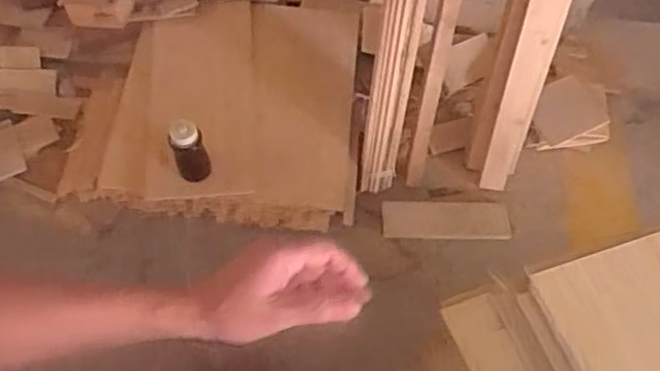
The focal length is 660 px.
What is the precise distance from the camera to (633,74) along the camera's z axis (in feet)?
6.705

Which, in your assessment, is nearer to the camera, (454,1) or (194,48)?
(454,1)

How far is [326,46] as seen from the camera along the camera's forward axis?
1964 mm

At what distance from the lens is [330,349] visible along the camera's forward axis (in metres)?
1.558

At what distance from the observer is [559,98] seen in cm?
183.2

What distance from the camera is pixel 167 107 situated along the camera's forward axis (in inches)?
71.77

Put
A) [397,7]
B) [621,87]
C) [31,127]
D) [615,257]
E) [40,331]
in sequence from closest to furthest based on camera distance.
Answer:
[40,331] → [615,257] → [397,7] → [31,127] → [621,87]

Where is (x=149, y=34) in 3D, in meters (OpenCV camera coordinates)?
(-0.526, -0.442, 1.936)

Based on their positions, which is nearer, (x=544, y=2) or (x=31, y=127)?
(x=544, y=2)

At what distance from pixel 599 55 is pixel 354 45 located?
0.768m

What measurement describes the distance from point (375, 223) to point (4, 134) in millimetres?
1033

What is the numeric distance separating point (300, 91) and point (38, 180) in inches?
29.04

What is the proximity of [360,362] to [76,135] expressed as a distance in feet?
3.234

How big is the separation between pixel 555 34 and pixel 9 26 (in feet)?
5.077

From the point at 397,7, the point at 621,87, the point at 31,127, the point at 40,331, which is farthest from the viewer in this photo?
the point at 621,87

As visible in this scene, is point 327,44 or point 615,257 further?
point 327,44

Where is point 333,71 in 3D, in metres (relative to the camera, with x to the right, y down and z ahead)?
(0.010, -0.330, 1.923)

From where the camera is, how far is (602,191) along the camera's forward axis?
69.48 inches

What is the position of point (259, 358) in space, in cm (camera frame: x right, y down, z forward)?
(-16.5, 40.4, 155.1)

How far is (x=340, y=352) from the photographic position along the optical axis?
5.090 ft

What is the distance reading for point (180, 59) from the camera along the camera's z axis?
1.910m

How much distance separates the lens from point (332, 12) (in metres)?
1.991

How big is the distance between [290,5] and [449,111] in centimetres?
57.4
